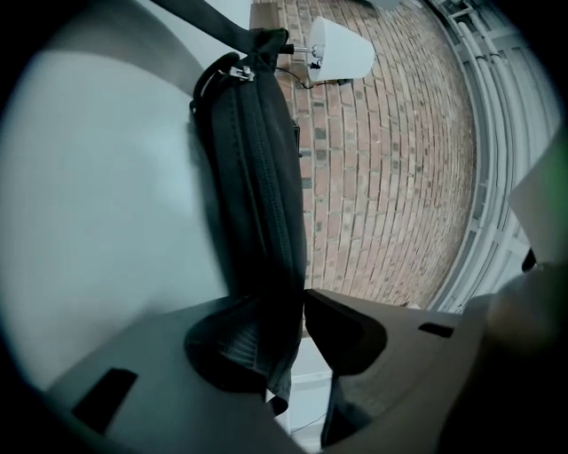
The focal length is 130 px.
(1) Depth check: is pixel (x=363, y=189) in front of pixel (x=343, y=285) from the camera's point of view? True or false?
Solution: true
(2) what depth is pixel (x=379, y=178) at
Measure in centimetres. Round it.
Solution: 48 cm
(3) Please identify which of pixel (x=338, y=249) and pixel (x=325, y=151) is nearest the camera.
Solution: pixel (x=325, y=151)
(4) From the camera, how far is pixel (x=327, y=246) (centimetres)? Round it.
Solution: 58 cm
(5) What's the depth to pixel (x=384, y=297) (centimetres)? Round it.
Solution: 77 cm
